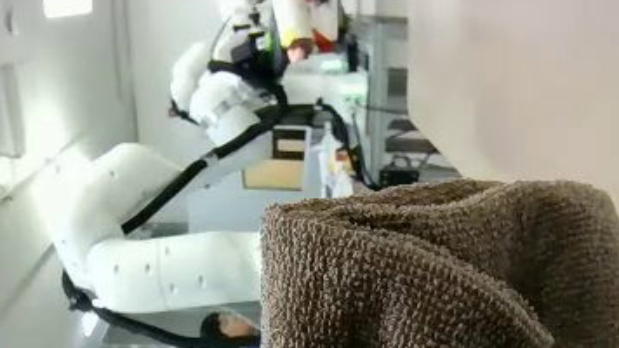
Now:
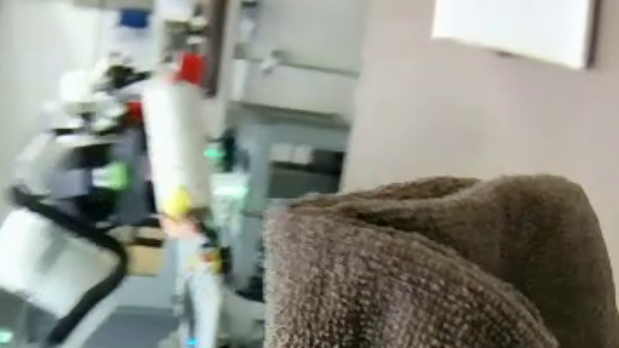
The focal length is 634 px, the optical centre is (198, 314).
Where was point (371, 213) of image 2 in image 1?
on the gripper
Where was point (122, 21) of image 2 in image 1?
out of view
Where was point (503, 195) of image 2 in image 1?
on the gripper
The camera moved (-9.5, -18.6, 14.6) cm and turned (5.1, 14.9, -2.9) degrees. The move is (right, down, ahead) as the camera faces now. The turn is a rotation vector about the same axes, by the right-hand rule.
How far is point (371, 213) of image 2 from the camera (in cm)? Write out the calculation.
Same point in image 1: it moves with the camera, so can't triangulate
Depth ≈ 12.7 cm
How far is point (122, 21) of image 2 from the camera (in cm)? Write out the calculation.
Same point in image 1: out of view, so can't triangulate
Depth ≈ 538.5 cm
